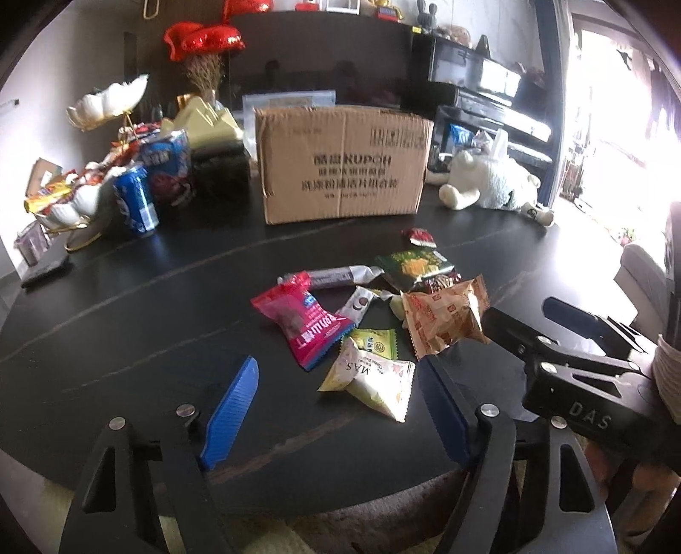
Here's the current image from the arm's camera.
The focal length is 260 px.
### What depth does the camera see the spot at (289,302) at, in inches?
around 8.4 in

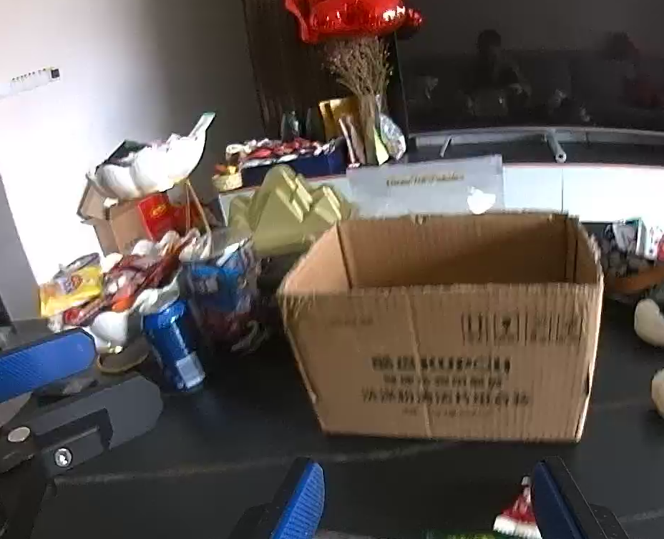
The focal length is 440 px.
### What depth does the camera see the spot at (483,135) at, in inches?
around 62.3 in

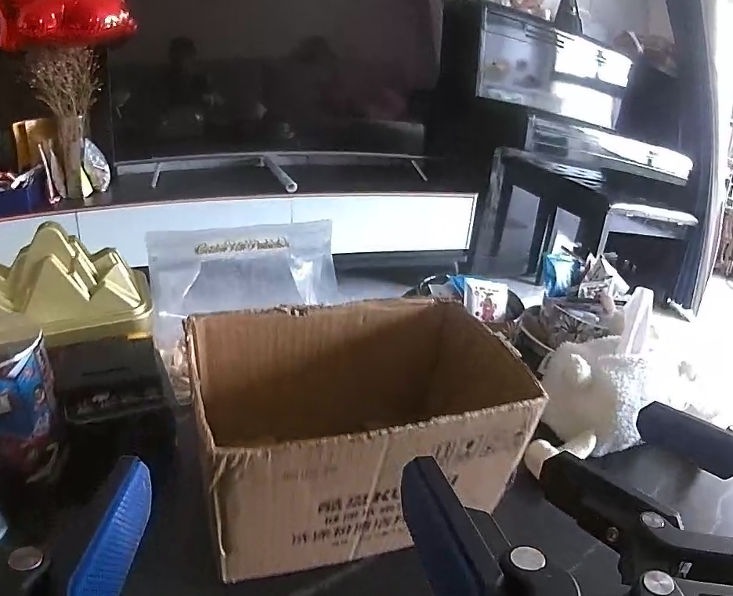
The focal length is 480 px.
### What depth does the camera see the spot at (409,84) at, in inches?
around 66.4 in

